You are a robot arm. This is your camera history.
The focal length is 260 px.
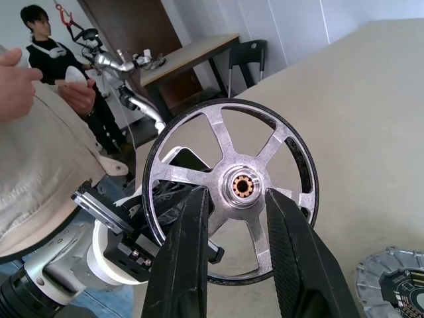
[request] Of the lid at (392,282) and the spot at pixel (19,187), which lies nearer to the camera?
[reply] lid at (392,282)
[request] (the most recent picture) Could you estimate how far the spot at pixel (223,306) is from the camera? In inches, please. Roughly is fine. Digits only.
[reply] 10
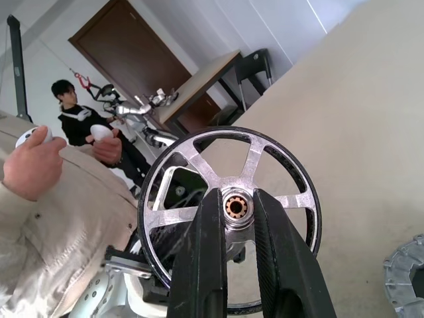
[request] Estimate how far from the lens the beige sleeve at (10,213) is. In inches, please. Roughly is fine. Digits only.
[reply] 16
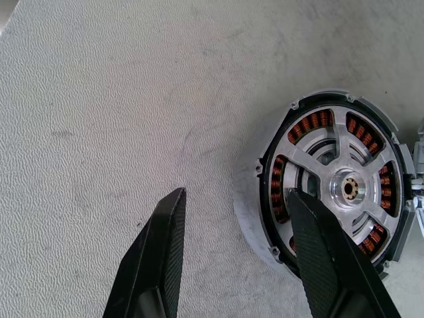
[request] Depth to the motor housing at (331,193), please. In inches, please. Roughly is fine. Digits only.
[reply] 5
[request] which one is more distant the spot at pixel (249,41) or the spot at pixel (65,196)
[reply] spot at pixel (249,41)
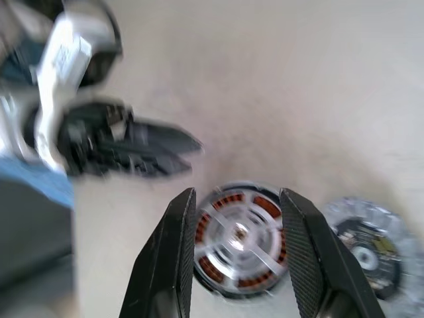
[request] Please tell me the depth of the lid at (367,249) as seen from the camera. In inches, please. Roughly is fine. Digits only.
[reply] 7
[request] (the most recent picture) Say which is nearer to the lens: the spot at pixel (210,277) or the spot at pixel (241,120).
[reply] spot at pixel (210,277)
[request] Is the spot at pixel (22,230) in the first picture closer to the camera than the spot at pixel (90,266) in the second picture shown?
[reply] Yes.
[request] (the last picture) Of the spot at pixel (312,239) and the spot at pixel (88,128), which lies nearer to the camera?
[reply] spot at pixel (312,239)
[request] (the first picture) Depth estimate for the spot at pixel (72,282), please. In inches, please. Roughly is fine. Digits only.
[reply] 9
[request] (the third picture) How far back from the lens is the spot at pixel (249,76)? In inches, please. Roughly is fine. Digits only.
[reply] 6
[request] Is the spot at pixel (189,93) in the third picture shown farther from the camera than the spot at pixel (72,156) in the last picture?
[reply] No.
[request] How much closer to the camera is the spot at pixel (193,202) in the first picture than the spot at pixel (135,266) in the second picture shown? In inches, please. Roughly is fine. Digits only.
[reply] 2
